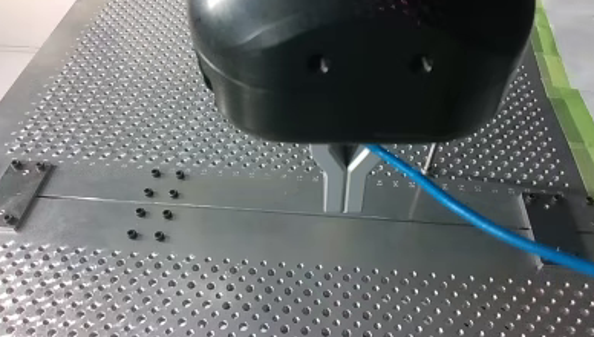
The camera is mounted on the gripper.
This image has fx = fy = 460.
how about pixel (x=558, y=95), is it farther than 320 mm from the camera
(yes/no)
yes
Tell me the distance between the camera and pixel (x=554, y=25). No need to be exact.
approx. 814 mm
From where this photo was taken, how far away is pixel (x=140, y=106)? No need to be exact.
approx. 666 mm
Which sits in front relative to the camera, pixel (x=74, y=37) or pixel (x=547, y=221)?
pixel (x=547, y=221)
